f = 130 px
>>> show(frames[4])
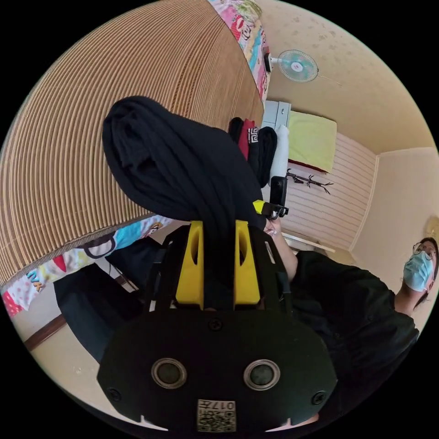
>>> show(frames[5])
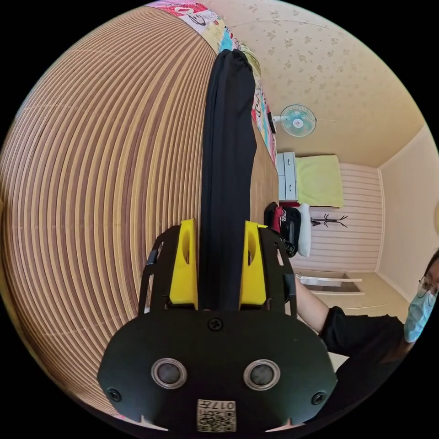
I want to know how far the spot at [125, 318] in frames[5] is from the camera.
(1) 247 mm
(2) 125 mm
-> (2)
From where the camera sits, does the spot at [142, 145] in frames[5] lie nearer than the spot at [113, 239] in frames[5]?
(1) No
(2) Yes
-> (1)
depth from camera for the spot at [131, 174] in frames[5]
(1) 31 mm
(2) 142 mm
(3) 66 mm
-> (2)
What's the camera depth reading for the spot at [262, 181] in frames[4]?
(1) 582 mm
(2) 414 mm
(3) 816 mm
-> (3)
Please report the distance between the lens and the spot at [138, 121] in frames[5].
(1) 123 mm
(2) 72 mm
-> (1)
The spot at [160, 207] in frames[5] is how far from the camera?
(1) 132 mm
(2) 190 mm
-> (2)
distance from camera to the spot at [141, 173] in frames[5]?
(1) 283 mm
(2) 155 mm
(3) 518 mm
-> (2)
